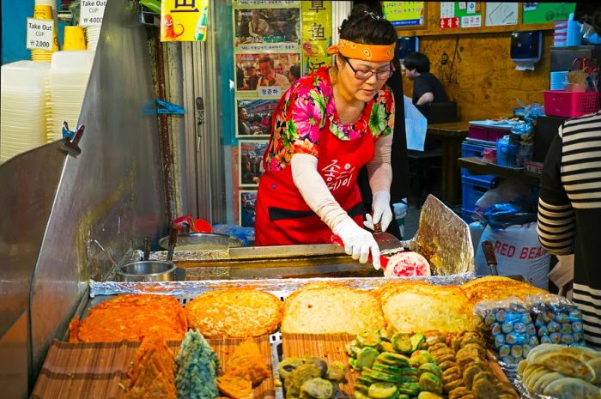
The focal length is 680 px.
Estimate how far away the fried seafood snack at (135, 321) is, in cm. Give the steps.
Endpoints: (71, 322), (186, 318)
Physical size ~ 37.1 cm
Size in the image = sqrt((186 - 71)**2 + (322 - 318)**2) = 115 px
Depth = focal length * physical size / size in the image = 680 * 37.1 / 115 = 219.4 cm
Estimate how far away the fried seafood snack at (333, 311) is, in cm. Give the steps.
Endpoints: (282, 311), (382, 313)
Physical size ~ 33.5 cm
Size in the image = sqrt((382 - 282)**2 + (313 - 311)**2) = 100 px
Depth = focal length * physical size / size in the image = 680 * 33.5 / 100 = 227.8 cm
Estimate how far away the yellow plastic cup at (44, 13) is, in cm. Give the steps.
Endpoints: (32, 16), (54, 16)
Physical size ~ 9.7 cm
Size in the image = 54 - 32 = 22 px
Depth = focal length * physical size / size in the image = 680 * 9.7 / 22 = 299.8 cm
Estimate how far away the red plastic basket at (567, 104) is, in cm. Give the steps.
Endpoints: (543, 103), (598, 103)
Physical size ~ 39.1 cm
Size in the image = 598 - 543 = 55 px
Depth = focal length * physical size / size in the image = 680 * 39.1 / 55 = 483.4 cm
